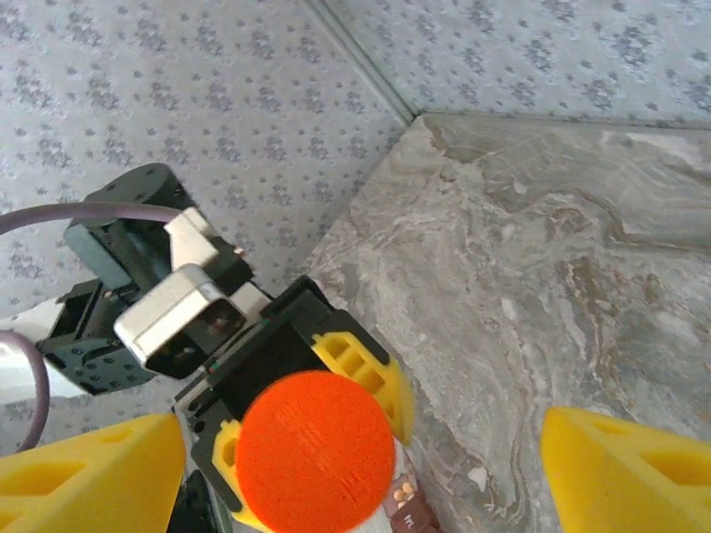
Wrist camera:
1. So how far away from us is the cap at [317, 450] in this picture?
Looks like 13.4 cm.
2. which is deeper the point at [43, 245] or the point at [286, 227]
The point at [286, 227] lies farther out.
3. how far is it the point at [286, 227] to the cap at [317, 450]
76.0 cm or so.
